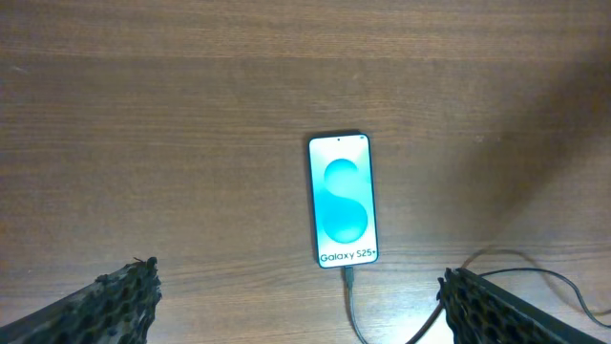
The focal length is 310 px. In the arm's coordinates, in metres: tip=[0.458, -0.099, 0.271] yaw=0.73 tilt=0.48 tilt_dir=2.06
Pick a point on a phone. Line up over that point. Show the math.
Phone: pixel (340, 152)
Spot straight below the gripper: (275, 202)
Gap right in the picture ≈ 0.076 m
Gap up in the picture ≈ 0.062 m
Picture right, in the arm's axes = (cos(yaw), sin(yaw)) = (cos(0.73), sin(0.73)) = (0.745, 0.667)
Picture up, in the arm's axes = (-sin(yaw), cos(yaw)) = (-0.667, 0.745)
Move = gap right * picture right + gap up * picture up = 0.076 * (0.745, 0.667) + 0.062 * (-0.667, 0.745) = (0.015, 0.097) m
New position = tip + move = (0.458, -0.099) + (0.015, 0.097) = (0.473, -0.002) m
Length of the move = sqrt(0.015^2 + 0.097^2) = 0.098 m
Lined up already (within 0.02 m)? 0.098 >= 0.02, so no
